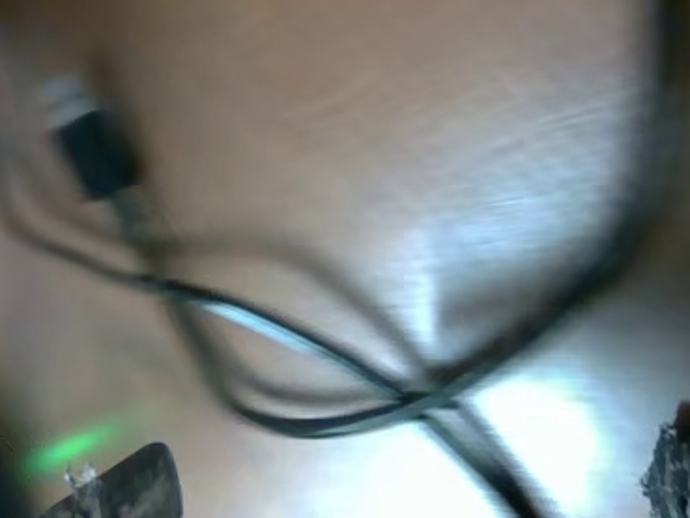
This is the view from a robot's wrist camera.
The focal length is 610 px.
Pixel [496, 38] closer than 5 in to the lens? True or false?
true
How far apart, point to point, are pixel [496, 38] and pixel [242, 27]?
roughly 2.4 in
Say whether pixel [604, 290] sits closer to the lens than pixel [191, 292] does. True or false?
true
